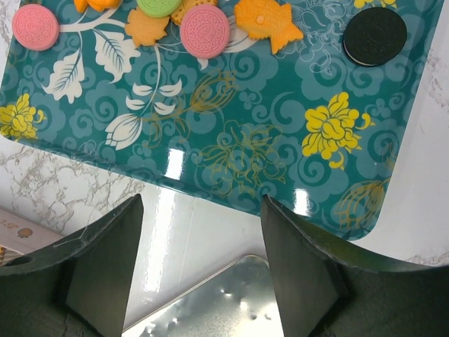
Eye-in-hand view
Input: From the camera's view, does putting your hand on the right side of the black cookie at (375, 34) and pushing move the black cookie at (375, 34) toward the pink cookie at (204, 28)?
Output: yes
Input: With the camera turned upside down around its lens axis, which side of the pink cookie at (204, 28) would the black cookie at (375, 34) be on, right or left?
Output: left
